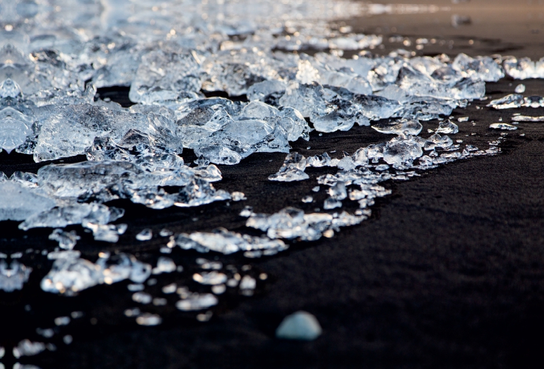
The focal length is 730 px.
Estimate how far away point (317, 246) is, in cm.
108.6
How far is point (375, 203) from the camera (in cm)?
122.6
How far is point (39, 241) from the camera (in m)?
1.12
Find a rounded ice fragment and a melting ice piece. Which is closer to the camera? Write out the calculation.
Rounded ice fragment: at (299, 327), depth ≈ 90.1 cm
Melting ice piece: at (225, 242), depth ≈ 109.1 cm
Compare the depths: 90.1 < 109.1
Closer: rounded ice fragment
